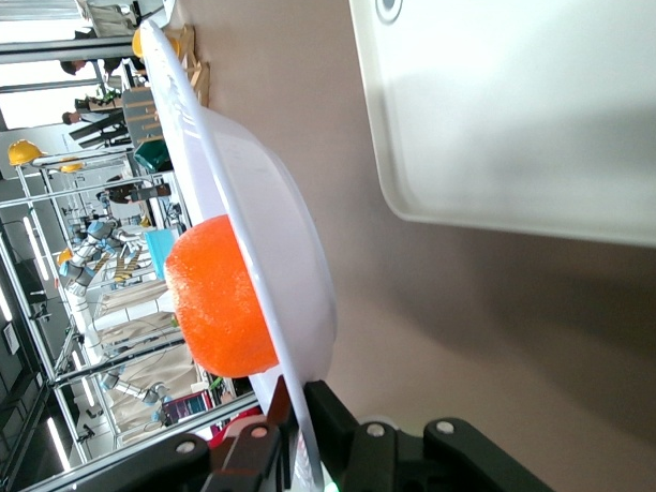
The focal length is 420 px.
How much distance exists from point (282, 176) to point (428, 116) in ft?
0.62

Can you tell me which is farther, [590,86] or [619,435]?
[619,435]

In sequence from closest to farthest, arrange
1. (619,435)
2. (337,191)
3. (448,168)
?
(619,435), (448,168), (337,191)

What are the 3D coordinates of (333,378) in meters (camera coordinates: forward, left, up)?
(0.677, -0.010, -0.217)

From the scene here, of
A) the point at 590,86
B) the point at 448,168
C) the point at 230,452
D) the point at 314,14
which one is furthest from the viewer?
the point at 314,14

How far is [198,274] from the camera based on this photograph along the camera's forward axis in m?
0.17

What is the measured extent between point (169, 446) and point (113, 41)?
4.253 feet

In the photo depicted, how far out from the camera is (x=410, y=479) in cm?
10.2

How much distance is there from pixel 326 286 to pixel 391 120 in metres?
0.23

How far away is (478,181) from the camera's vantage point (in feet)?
0.93

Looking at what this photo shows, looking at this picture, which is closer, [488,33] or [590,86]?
[590,86]

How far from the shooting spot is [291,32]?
0.48 meters

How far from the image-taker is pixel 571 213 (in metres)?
0.23

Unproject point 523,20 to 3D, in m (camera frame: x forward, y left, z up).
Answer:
(0.221, -0.106, 0.122)

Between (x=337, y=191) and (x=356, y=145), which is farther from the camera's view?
(x=337, y=191)

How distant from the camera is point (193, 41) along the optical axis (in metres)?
0.90

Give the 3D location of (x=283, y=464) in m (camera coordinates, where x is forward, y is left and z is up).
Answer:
(0.123, 0.013, -0.065)

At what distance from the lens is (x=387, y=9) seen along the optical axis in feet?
1.03

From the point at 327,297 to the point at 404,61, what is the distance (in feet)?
0.76

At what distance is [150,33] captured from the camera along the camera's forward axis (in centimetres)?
13.5

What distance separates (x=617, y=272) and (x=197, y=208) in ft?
0.78

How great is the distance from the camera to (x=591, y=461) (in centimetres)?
26.2

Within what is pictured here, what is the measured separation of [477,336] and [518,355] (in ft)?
0.13
